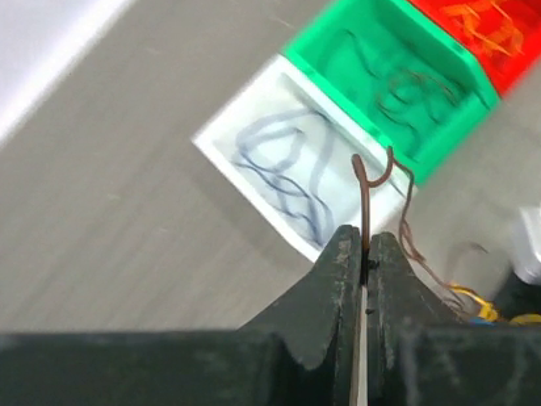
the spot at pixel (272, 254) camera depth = 60.5 centimetres.
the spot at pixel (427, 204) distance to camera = 56.6 centimetres.
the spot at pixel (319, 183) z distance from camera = 59.9 centimetres.
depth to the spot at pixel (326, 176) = 59.8 centimetres.
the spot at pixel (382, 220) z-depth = 54.5 centimetres.
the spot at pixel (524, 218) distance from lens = 31.8 centimetres.
